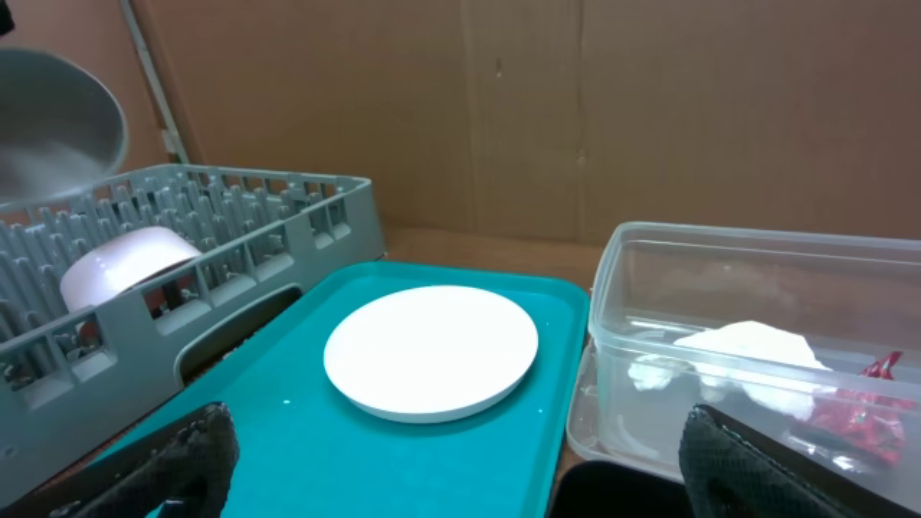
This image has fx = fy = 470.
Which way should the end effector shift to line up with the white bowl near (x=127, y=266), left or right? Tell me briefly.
Left.
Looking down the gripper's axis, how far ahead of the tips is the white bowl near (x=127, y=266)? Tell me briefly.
278 mm more.
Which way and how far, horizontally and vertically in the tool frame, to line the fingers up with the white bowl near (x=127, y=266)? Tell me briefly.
It's 280 mm left and 99 mm down.
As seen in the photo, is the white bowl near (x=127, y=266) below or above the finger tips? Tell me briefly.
The white bowl near (x=127, y=266) appears above the finger tips in the photo.
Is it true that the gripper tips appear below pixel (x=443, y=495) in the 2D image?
No.
